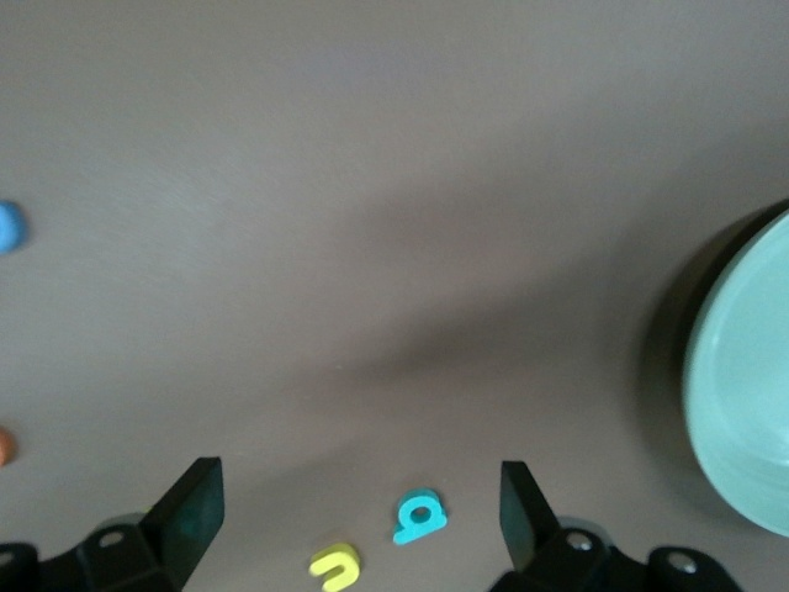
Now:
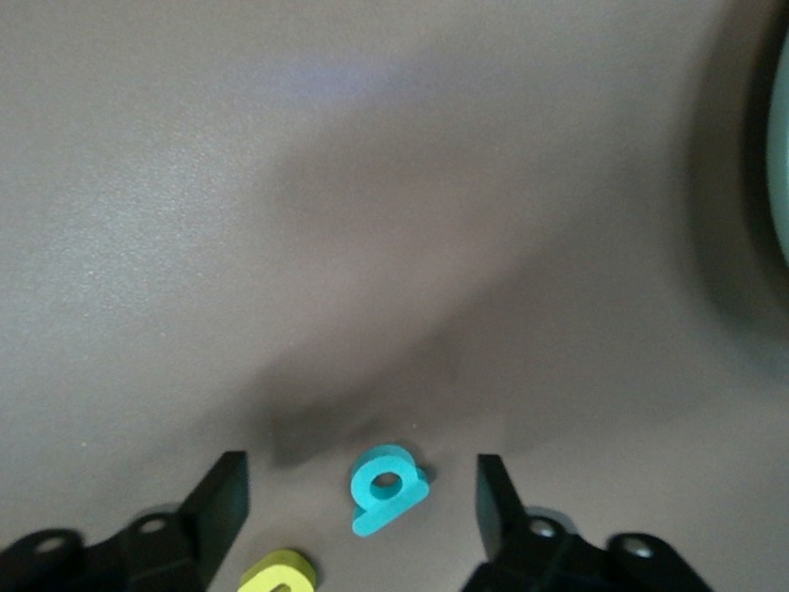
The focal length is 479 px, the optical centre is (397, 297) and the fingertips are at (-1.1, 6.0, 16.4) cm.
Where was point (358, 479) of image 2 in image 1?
[404, 508]
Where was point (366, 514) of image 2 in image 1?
[404, 530]
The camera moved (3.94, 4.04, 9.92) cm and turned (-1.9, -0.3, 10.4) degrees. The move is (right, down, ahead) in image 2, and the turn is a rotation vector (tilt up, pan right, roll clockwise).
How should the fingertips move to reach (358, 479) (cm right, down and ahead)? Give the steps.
In image 1: (404, 508)
Lens distortion: small
With the camera's turn undone = (404, 508) rotated by (1.9, 0.3, -10.4) degrees = (442, 485)
Parallax in x = 442 - 358 = 84 px
Pixels from centre = 442 - 397 = 45 px
Depth = (focal length * move right - pixels from centre * move ahead) / parallax = (479 * 3.94 - 45 * 9.92) / 84 = (1887.26 - 446.4) / 84 = 1440.86 / 84 = 17.2 cm
Right of the camera = (x - centre x) * depth / focal length = (358 - 397) * 17.2 / 479 = -1.4 cm
Down from the camera = (y - centre y) * depth / focal length = (479 - 297) * 17.2 / 479 = 6.5 cm
Offset = (right, down, depth) - fingertips = (-1.4, 6.5, 17.2) - (-1.1, 6.0, 16.4) = (-0.3, 0.5, 0.8) cm
Between the fingers? maybe
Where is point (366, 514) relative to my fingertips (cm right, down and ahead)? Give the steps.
In image 1: (404, 530)
Lens distortion: small
With the camera's turn undone = (404, 530) rotated by (1.9, 0.3, -10.4) degrees = (446, 506)
Parallax in x = 446 - 366 = 80 px
Pixels from centre = 446 - 397 = 49 px
Depth = (focal length * move right - pixels from centre * move ahead) / parallax = (479 * 3.94 - 49 * 9.92) / 80 = (1887.26 - 486.08) / 80 = 1401.18 / 80 = 17.5 cm
Right of the camera = (x - centre x) * depth / focal length = (366 - 397) * 17.5 / 479 = -1.1 cm
Down from the camera = (y - centre y) * depth / focal length = (514 - 297) * 17.5 / 479 = 7.9 cm
Offset = (right, down, depth) - fingertips = (-1.1, 7.9, 17.5) - (-1.1, 6.0, 16.4) = (0.0, 1.9, 1.1) cm
Between the fingers? no
